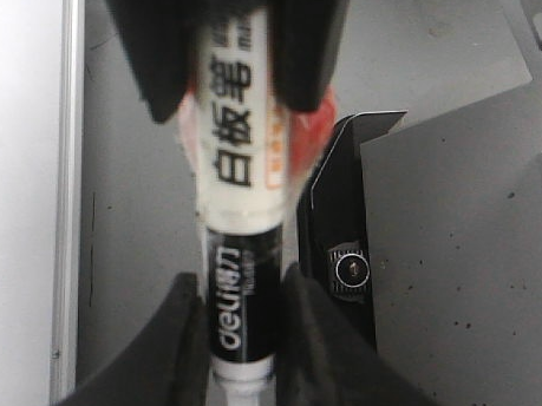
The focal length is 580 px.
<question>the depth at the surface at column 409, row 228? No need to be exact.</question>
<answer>approx. 73cm</answer>
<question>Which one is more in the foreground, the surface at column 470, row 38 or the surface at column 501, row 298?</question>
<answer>the surface at column 501, row 298</answer>
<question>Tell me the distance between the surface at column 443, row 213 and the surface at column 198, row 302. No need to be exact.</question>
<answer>approx. 58cm</answer>
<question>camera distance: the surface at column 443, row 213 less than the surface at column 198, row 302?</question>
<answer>no</answer>
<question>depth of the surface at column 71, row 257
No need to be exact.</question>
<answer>approx. 37cm</answer>
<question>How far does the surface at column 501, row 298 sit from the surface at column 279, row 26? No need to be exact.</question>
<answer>approx. 54cm</answer>
